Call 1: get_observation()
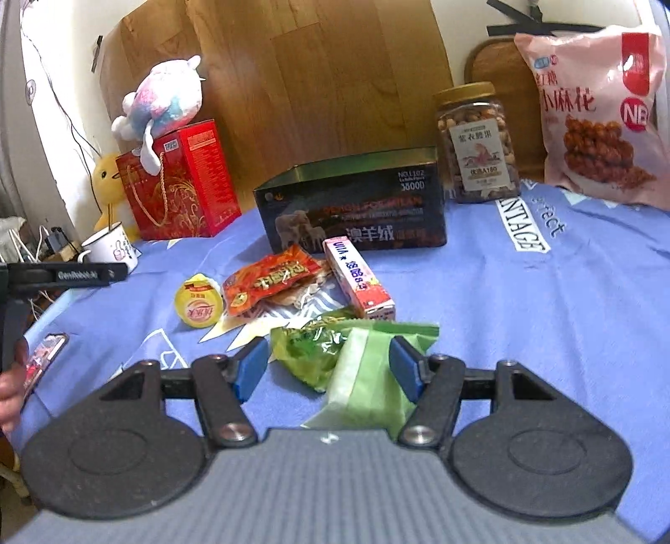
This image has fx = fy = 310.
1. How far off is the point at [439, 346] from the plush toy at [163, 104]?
503 millimeters
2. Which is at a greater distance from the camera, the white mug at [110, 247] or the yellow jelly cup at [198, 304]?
The white mug
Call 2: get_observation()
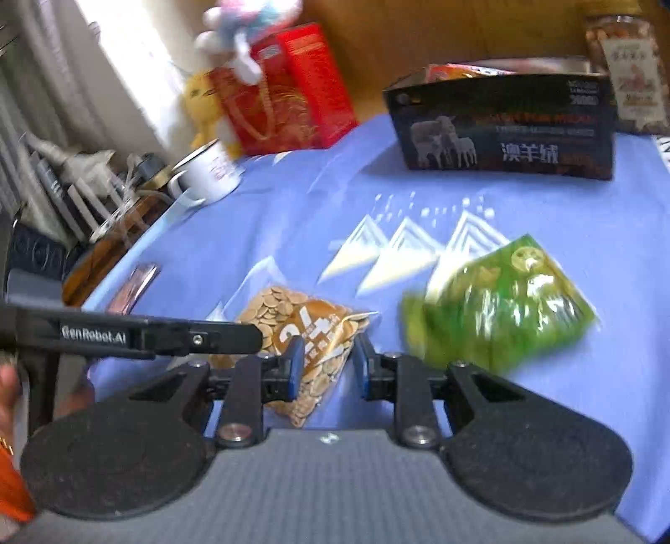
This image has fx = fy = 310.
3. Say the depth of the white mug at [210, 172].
450 millimeters
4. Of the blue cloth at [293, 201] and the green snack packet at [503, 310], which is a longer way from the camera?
The blue cloth
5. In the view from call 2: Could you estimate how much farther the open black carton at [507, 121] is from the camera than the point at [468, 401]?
133 millimeters
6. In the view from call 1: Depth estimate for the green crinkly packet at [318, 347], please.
205 millimeters
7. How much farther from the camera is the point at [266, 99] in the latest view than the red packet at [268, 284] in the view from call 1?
159 millimeters
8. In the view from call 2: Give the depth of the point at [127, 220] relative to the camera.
699 millimeters
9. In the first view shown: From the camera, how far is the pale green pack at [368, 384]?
156 millimeters
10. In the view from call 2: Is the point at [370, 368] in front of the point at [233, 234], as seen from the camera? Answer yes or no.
Yes
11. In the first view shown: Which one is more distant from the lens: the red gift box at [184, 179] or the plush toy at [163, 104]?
The red gift box
